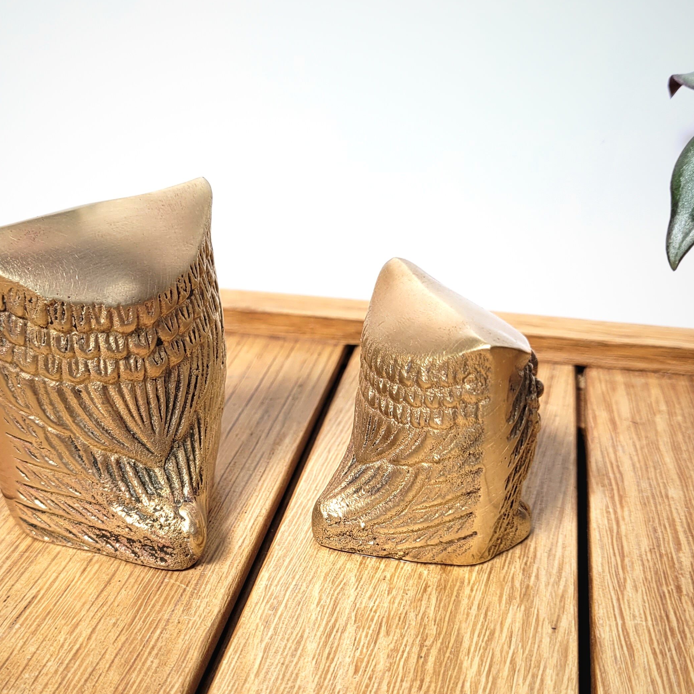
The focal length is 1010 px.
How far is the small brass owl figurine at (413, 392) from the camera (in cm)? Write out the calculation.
Endpoints: (421, 268), (345, 551)
Real size ~ 9.3 cm
Size in the image = sqrt((421 - 345)**2 + (551 - 268)**2) = 293 px
Distance from the camera = focal length * real size / size in the image = 1010 * 9.3 / 293 = 32.1 cm
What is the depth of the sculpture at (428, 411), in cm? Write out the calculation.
Endpoints: (409, 261), (333, 549)
Real size ~ 9.5 cm
Size in the image = sqrt((409 - 333)**2 + (549 - 261)**2) = 298 px
Distance from the camera = focal length * real size / size in the image = 1010 * 9.5 / 298 = 32.2 cm
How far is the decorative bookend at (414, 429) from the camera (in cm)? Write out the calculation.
Endpoints: (398, 257), (398, 559)
Real size ~ 9.6 cm
Size in the image = 559 - 257 = 302 px
Distance from the camera = focal length * real size / size in the image = 1010 * 9.6 / 302 = 32.1 cm
